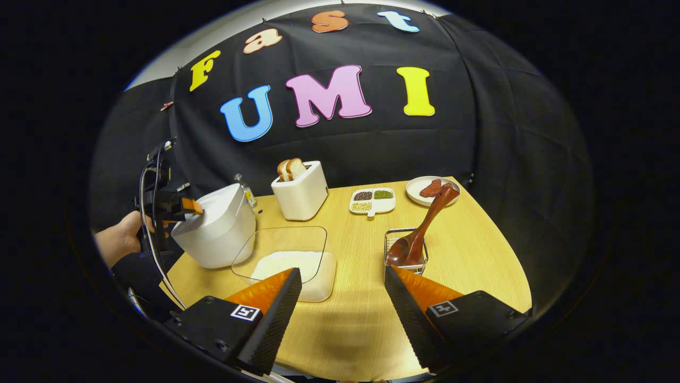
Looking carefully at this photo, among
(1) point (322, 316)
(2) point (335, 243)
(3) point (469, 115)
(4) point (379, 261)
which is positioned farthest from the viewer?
(3) point (469, 115)

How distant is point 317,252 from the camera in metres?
0.414

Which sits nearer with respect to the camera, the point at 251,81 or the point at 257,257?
the point at 257,257

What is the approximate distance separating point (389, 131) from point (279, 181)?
0.529 m

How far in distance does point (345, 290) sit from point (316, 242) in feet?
0.490

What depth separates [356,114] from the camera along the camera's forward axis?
673 mm

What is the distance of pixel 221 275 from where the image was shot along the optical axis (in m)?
0.367

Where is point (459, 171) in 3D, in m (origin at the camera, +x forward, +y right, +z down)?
(0.762, 0.650, -0.151)

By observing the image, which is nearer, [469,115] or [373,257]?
[373,257]

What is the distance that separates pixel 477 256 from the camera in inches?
10.80

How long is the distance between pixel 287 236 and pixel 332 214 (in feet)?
0.676

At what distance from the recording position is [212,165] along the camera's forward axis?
712mm

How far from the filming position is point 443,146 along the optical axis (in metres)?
0.707

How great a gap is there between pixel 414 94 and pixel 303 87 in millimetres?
503

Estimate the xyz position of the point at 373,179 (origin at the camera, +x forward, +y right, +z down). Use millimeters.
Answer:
(823, 160, -91)

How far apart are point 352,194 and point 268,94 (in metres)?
0.664

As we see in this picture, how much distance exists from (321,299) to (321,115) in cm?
75.4

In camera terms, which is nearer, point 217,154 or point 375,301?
point 375,301

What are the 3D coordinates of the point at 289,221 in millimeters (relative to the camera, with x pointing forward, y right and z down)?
(586, -185, 104)

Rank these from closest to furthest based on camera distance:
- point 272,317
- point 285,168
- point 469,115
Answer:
point 272,317 < point 285,168 < point 469,115

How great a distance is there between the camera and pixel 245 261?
0.332 metres

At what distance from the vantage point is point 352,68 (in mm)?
554

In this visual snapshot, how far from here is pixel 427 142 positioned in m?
0.707
